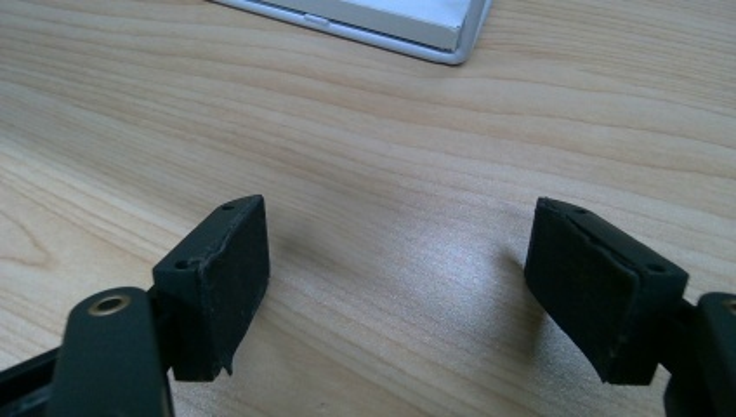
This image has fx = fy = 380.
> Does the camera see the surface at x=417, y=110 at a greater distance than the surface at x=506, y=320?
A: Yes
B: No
A: Yes
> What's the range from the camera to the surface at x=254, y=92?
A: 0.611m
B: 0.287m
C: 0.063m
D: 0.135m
D: 0.135m
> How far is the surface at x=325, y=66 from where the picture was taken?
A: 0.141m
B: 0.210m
A: 0.141m
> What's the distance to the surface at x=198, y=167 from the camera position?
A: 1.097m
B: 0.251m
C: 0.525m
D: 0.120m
D: 0.120m
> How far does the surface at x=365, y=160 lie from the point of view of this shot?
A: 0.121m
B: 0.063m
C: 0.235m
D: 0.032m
A: 0.121m
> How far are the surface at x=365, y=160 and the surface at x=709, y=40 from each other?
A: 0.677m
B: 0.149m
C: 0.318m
B: 0.149m
